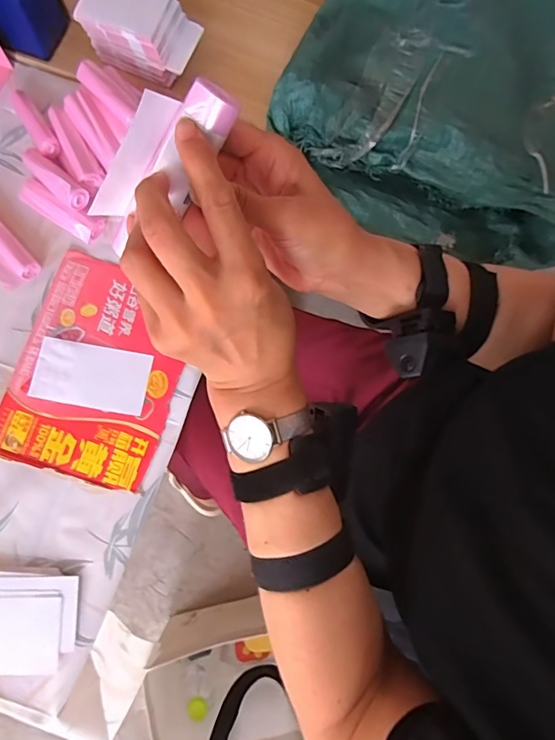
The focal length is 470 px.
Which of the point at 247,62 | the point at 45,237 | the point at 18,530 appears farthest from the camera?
the point at 247,62

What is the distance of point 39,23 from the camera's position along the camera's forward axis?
0.63 metres

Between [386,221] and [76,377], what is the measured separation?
1.632 feet

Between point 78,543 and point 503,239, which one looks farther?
point 503,239

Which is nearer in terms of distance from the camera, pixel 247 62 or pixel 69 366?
pixel 69 366

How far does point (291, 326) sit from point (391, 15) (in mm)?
645

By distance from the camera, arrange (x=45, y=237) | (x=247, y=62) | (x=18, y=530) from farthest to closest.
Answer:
(x=247, y=62) > (x=45, y=237) > (x=18, y=530)

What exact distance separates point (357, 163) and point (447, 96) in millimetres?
143

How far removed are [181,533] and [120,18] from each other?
3.142 feet

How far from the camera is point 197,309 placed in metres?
0.24

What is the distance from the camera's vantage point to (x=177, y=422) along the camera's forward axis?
0.59 metres

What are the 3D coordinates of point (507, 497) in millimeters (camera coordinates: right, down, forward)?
(123, 68, 264)

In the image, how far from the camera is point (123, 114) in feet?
1.92

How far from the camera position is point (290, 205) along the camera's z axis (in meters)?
0.28

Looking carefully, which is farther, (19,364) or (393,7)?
(393,7)

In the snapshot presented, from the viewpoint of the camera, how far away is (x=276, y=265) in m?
0.33

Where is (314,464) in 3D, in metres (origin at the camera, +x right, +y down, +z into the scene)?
(0.023, 0.059, 0.301)

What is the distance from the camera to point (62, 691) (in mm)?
519

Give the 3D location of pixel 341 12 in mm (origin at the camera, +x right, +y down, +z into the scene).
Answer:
(92, -516, 668)

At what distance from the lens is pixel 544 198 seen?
0.64 m

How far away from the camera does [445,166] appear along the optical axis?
2.147 ft

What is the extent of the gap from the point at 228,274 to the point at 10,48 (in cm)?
68.3

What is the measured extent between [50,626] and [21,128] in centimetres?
65.9
